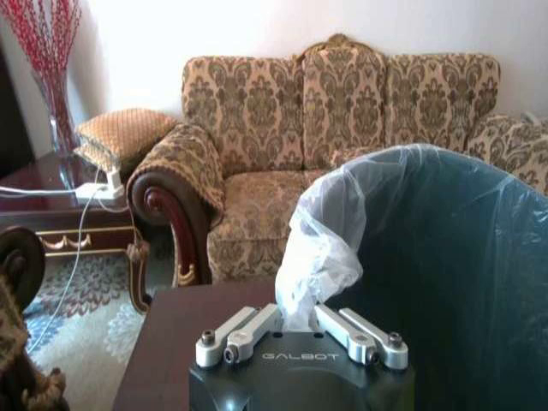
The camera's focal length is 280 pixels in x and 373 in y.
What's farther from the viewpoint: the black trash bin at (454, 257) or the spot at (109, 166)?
spot at (109, 166)
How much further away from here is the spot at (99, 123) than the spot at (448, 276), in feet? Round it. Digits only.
4
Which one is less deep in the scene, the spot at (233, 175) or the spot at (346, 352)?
spot at (346, 352)
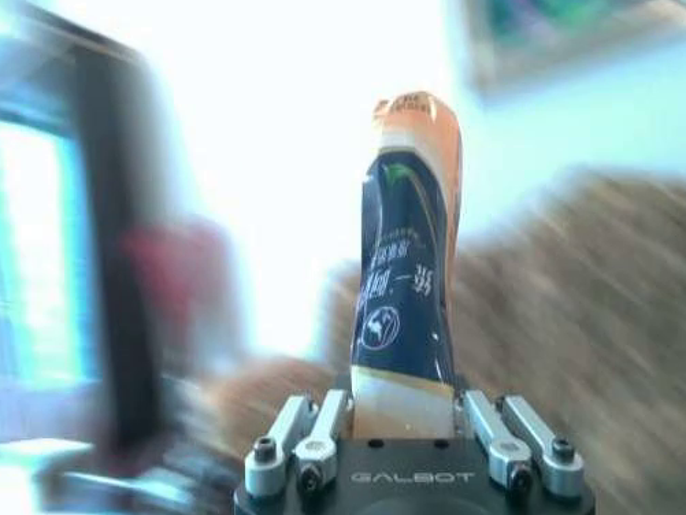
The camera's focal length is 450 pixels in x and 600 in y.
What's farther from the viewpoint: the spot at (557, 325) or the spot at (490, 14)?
spot at (490, 14)
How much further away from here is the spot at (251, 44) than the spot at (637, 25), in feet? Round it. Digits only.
2
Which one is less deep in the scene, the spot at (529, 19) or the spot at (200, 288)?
spot at (529, 19)
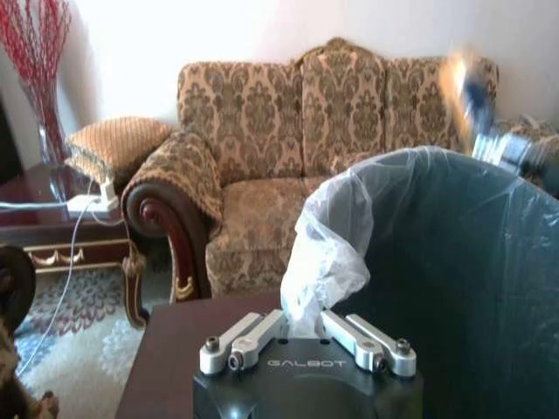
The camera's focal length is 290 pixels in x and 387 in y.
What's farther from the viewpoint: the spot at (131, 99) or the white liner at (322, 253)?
spot at (131, 99)
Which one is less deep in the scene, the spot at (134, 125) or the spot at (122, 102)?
spot at (134, 125)
